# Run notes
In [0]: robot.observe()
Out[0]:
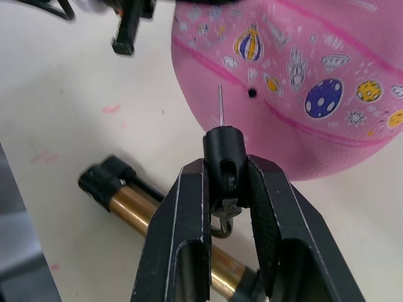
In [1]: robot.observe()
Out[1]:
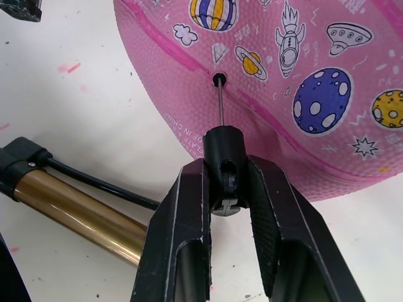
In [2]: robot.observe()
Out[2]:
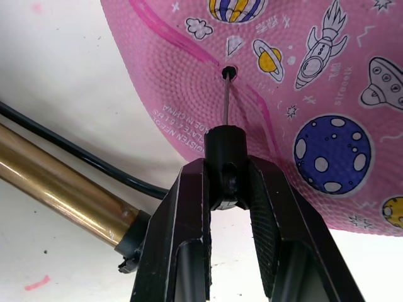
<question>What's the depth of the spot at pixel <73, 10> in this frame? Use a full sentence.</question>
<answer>From the look of it, the spot at pixel <73, 10> is 16.8 centimeters from the camera.</answer>
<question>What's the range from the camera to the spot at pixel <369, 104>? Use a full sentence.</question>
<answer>In camera coordinates, the spot at pixel <369, 104> has a depth of 7.6 centimeters.</answer>
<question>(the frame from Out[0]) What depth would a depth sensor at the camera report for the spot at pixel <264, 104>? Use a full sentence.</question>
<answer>From the look of it, the spot at pixel <264, 104> is 16.5 centimeters from the camera.</answer>
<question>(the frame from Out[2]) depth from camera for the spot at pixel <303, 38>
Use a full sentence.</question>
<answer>The camera is separated from the spot at pixel <303, 38> by 9.2 centimeters.</answer>
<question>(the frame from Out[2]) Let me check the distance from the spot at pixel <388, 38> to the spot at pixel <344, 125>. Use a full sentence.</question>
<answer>The distance from the spot at pixel <388, 38> to the spot at pixel <344, 125> is 2.8 centimeters.</answer>
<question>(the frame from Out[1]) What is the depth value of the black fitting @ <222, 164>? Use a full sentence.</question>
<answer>The camera's distance to the black fitting @ <222, 164> comes out to 9.1 centimeters.</answer>
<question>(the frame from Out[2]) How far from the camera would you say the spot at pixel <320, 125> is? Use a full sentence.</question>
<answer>The spot at pixel <320, 125> is at a depth of 8.7 centimeters.</answer>
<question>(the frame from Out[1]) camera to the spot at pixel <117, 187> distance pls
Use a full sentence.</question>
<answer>The camera sees the spot at pixel <117, 187> at a depth of 20.1 centimeters.</answer>
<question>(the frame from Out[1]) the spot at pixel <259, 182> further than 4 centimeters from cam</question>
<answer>Yes</answer>
